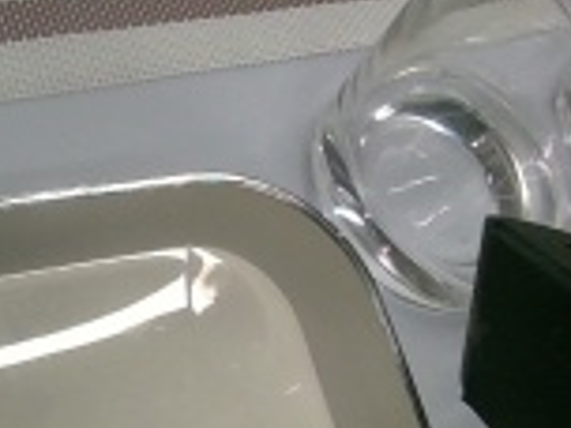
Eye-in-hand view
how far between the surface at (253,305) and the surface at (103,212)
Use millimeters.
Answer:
40 mm
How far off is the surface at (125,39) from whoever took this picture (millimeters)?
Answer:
193 mm
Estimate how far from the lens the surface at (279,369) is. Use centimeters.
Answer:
17.1 cm
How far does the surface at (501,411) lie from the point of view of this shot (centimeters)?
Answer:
10.2 cm
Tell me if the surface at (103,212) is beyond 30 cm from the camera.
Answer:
no
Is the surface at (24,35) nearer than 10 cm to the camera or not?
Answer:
no
